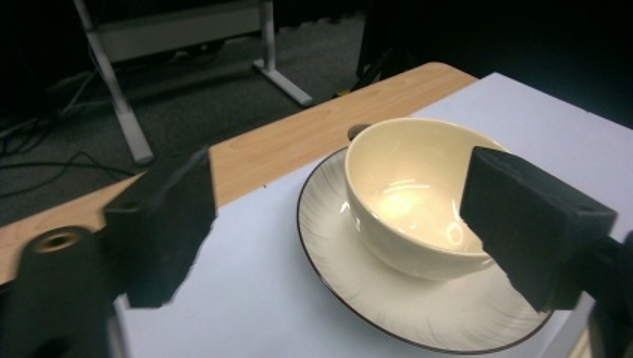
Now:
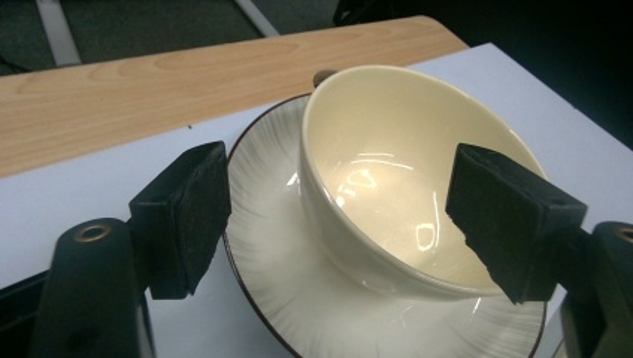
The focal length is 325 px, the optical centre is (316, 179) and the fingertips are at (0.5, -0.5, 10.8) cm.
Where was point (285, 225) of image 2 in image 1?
[345, 244]
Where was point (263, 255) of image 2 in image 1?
[334, 264]
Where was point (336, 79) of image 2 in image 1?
[363, 135]
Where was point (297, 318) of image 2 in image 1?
[365, 302]
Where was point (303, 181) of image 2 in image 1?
[352, 204]
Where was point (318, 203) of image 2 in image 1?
[364, 215]
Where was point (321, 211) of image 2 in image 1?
[367, 220]
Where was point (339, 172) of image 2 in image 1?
[378, 199]
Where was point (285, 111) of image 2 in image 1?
[331, 162]
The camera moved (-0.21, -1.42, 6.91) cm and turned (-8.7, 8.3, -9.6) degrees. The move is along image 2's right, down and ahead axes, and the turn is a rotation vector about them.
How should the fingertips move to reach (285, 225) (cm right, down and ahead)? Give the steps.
In image 1: (345, 244)
Lens distortion: small
With the camera's turn undone = (345, 244) rotated by (8.7, -8.3, 9.6) degrees = (291, 194)
Disparity in y = 194 - 225 = -31 px
Pixels from centre = 194 - 179 = 15 px
Depth = (focal length × move down - pixels from centre × move ahead) / disparity = (325 × (-1.42) - 15 × 6.91) / (-31) = (-461.5 - 103.65) / (-31) = -565.15 / (-31) = 18.2 cm
Right of the camera = (x - centre x) × depth / focal length = (285 - 316) × 18.2 / 325 = -1.7 cm
Down from the camera = (y - centre y) × depth / focal length = (225 - 179) × 18.2 / 325 = 2.6 cm
Offset = (right, down, depth) - fingertips = (-1.7, 2.6, 18.2) - (0.5, -0.5, 10.8) = (-2.2, 3.1, 7.4) cm
Is that point where the fingertips would close? no
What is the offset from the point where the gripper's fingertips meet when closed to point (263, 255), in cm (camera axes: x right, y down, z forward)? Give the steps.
In image 1: (334, 264)
Lens distortion: small
With the camera's turn undone = (334, 264) rotated by (8.7, -8.3, 9.6) degrees = (277, 211)
Disparity in y = 211 - 255 = -44 px
Pixels from centre = 211 - 179 = 32 px
Depth = (focal length × move down - pixels from centre × move ahead) / disparity = (325 × (-1.42) - 32 × 6.91) / (-44) = (-461.5 - 221.12) / (-44) = -682.62 / (-44) = 15.5 cm
Right of the camera = (x - centre x) × depth / focal length = (263 - 316) × 15.5 / 325 = -2.5 cm
Down from the camera = (y - centre y) × depth / focal length = (255 - 179) × 15.5 / 325 = 3.6 cm
Offset = (right, down, depth) - fingertips = (-2.5, 3.6, 15.5) - (0.5, -0.5, 10.8) = (-3.0, 4.1, 4.7) cm
Is that point where the fingertips would close? no
